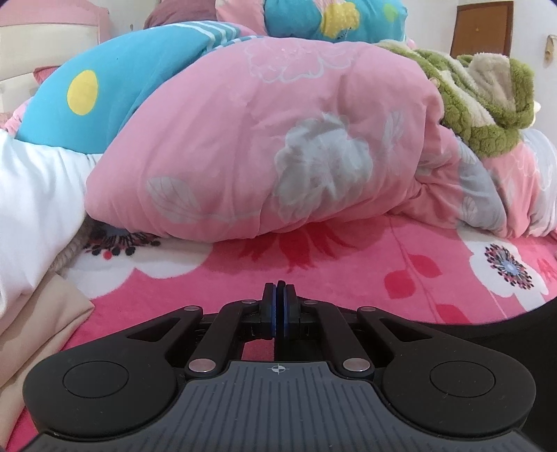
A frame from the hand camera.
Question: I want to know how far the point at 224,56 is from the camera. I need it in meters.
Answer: 0.223 m.

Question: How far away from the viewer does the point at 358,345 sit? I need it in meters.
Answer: 0.069 m.

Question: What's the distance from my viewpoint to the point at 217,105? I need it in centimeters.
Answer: 20.0 cm.

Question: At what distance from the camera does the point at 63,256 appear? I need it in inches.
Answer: 7.4 in.

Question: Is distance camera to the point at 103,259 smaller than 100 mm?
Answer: Nope.

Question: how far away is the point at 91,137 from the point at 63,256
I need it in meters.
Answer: 0.143 m.

